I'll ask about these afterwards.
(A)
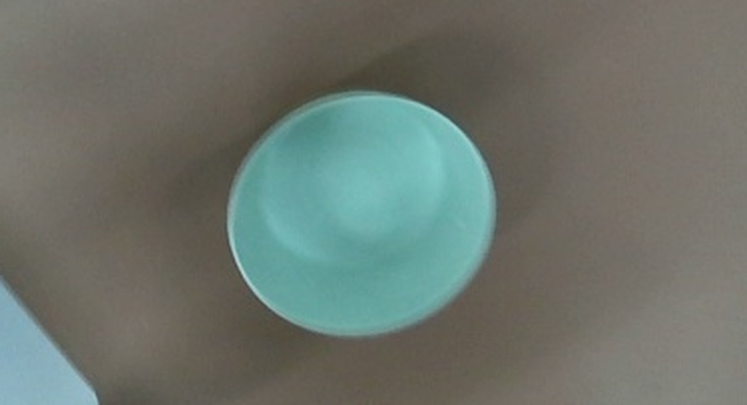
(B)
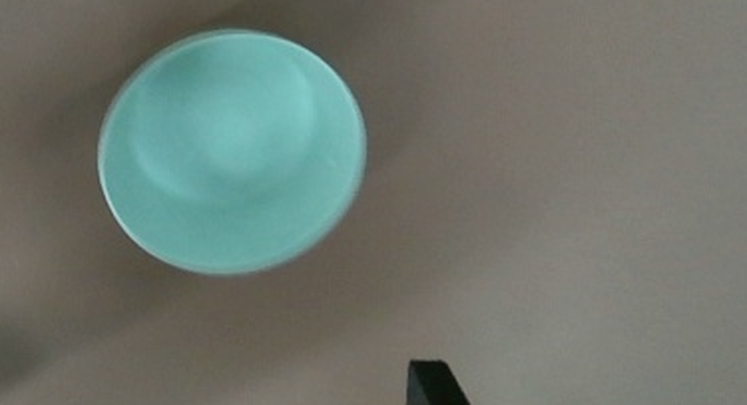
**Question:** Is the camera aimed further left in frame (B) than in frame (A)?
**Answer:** no

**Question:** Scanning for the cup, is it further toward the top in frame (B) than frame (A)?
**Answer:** yes

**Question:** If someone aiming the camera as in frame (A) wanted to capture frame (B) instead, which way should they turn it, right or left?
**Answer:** right

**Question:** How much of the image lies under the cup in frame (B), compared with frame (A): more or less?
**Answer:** more

